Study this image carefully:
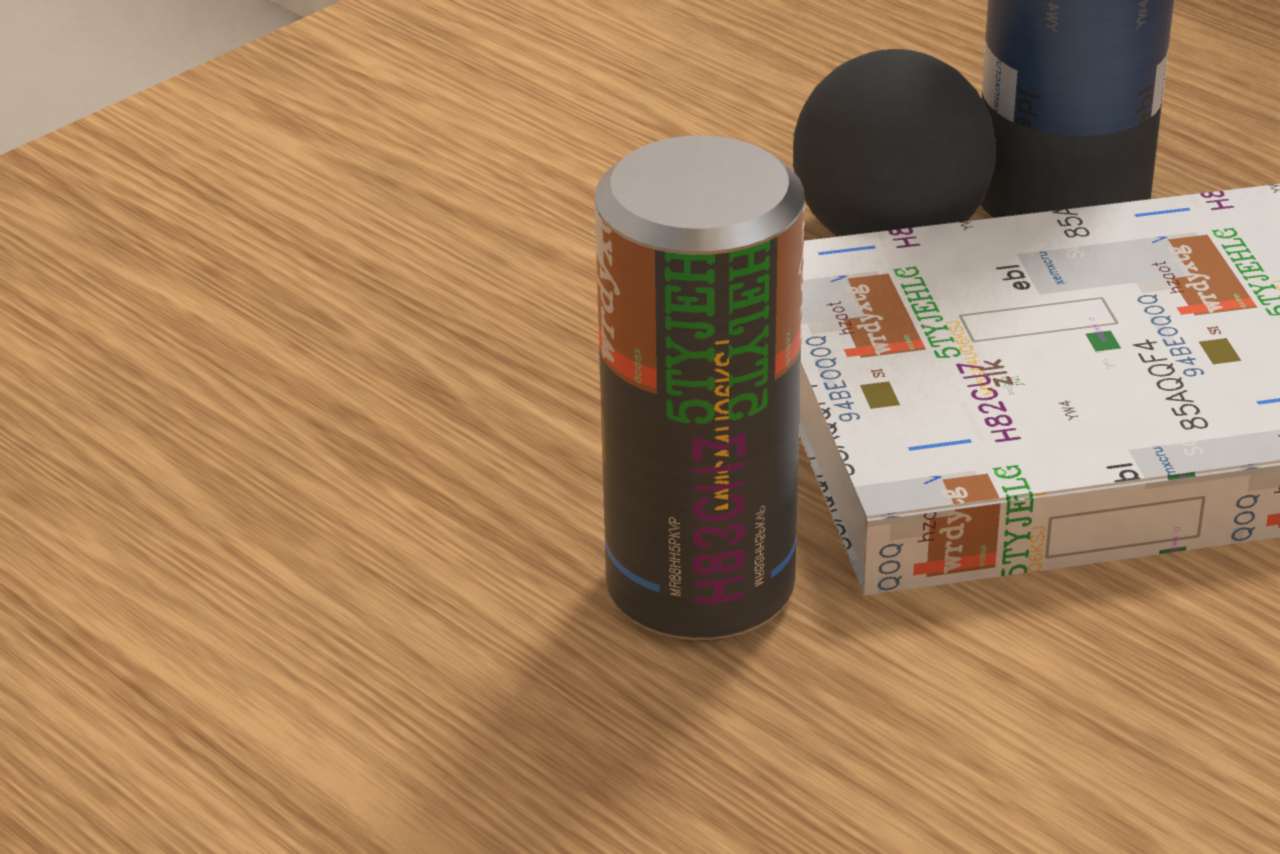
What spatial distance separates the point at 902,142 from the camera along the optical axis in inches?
33.25

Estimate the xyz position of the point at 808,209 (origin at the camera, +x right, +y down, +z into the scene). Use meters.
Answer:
(0.058, -0.074, 0.913)

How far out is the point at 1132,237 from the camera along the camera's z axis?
84.4 cm

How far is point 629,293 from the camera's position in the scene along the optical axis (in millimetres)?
669

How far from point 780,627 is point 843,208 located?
6.93 inches

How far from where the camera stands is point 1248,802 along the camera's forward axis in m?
0.681

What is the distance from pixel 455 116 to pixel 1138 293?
27.5 centimetres

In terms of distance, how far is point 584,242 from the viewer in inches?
35.37

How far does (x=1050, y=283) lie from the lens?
82.4cm

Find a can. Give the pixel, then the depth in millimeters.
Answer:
[700, 383], 677 millimeters

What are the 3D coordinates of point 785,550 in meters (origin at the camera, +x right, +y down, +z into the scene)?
(0.040, 0.034, 0.727)

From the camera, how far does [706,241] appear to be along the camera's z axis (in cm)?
65.4

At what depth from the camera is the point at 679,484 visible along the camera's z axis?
69.7 centimetres

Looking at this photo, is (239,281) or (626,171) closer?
(626,171)

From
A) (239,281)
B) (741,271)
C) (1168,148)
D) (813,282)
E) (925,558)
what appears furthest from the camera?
(1168,148)

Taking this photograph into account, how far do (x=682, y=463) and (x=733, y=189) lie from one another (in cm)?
7.4

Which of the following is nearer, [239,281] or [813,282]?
[813,282]

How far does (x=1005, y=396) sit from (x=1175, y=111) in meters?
0.230
